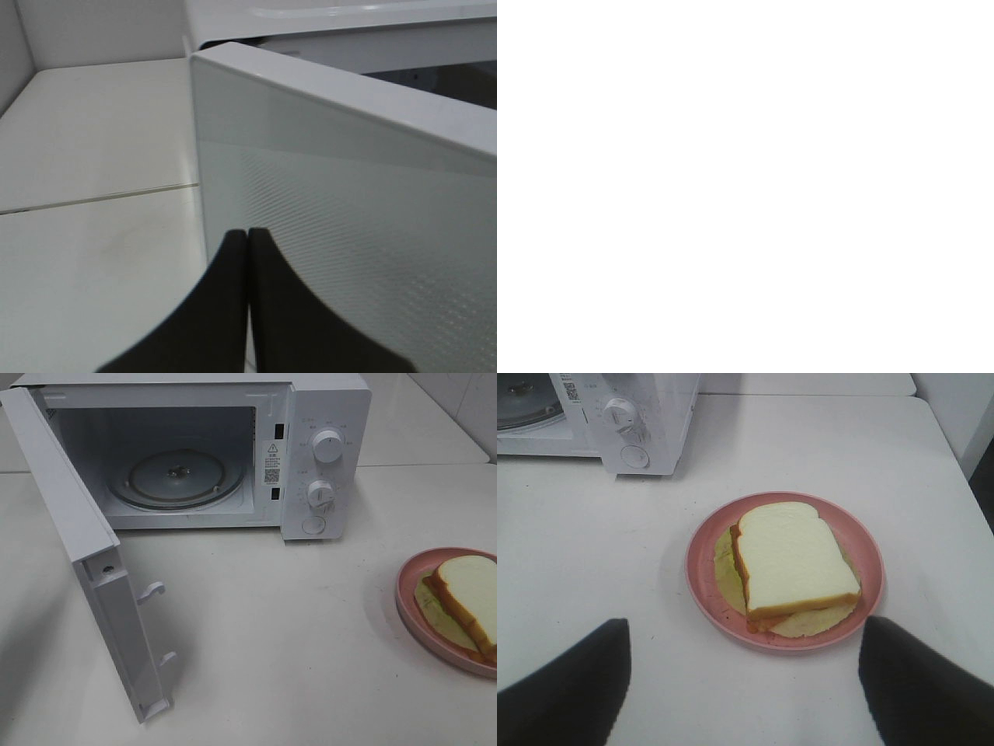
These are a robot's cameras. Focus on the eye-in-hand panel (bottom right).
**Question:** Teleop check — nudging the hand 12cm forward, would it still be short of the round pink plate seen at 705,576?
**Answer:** Yes

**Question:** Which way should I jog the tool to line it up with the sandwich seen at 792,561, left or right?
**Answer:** Right

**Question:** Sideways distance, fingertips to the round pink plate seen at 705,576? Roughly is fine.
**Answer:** 4cm left

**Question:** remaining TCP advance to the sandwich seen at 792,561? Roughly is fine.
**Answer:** Approximately 25cm

